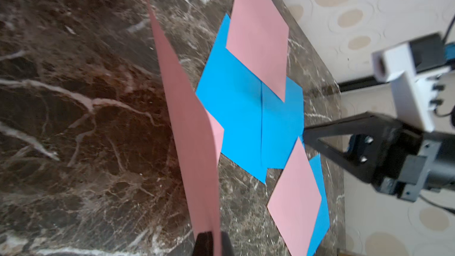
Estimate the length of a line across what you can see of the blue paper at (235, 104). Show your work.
Real size ≈ 21.4 cm
Endpoints: (212, 49), (266, 174)
Size in pixels = √((266 - 212)² + (174 - 49)²) = 136 px
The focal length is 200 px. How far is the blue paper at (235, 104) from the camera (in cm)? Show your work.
Depth = focal length · real size / size in pixels = 200 · 21.4 / 136 = 31.5 cm
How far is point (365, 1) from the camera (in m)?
0.50
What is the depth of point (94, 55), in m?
0.18
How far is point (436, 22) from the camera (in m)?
0.52
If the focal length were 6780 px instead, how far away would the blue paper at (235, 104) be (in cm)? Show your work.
Depth = focal length · real size / size in pixels = 6780 · 21.4 / 136 = 1066.9 cm
